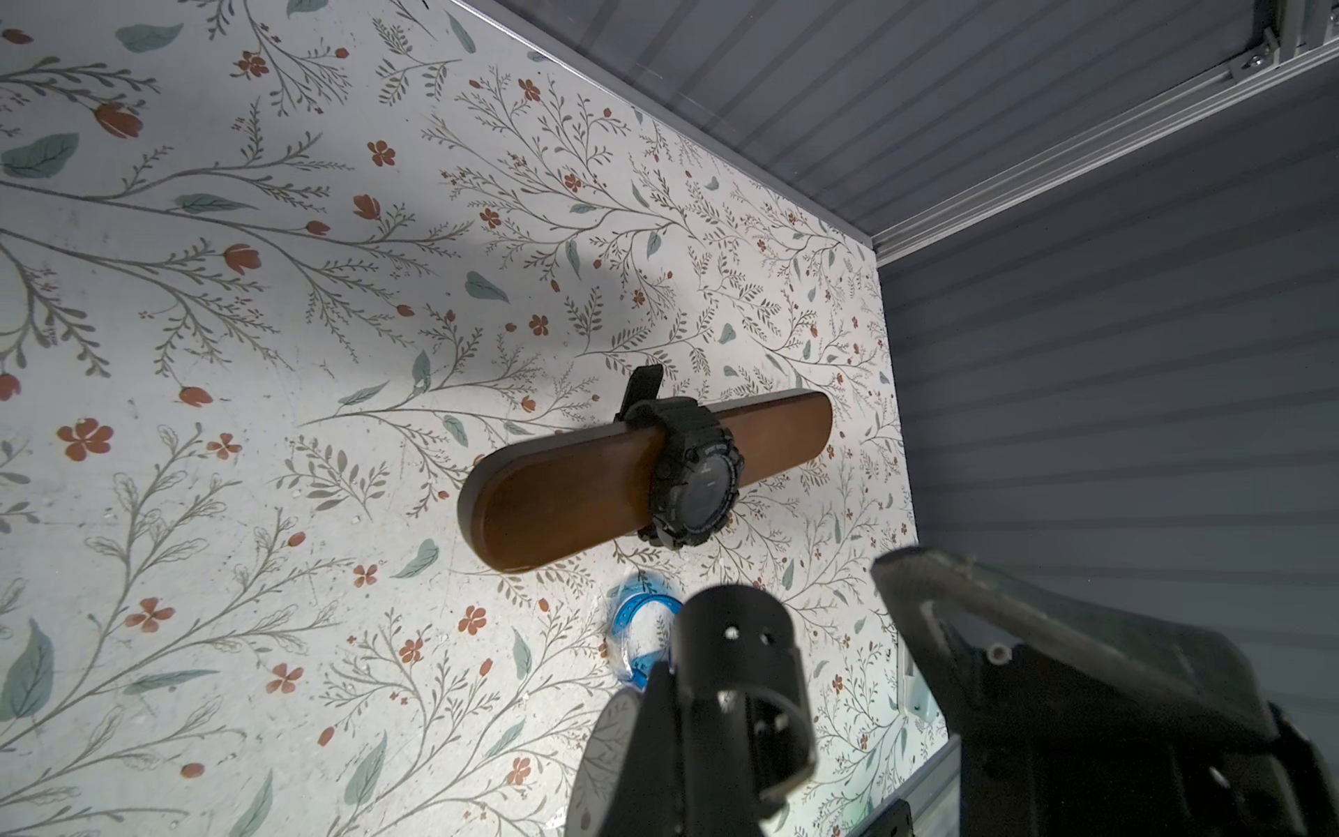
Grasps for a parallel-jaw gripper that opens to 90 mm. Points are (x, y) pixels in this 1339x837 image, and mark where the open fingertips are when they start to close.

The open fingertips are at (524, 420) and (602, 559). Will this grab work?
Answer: Yes

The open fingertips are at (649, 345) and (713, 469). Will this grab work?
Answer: No

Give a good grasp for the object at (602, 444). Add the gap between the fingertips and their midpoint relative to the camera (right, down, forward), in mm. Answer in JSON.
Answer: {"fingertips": [[607, 402], [700, 549]], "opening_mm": 86, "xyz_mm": [-6, 28, 229]}

